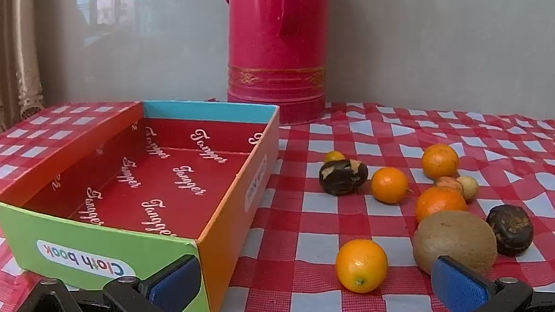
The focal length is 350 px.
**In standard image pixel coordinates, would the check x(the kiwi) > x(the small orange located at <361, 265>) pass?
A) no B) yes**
B

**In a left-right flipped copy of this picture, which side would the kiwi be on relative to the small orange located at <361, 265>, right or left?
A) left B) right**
A

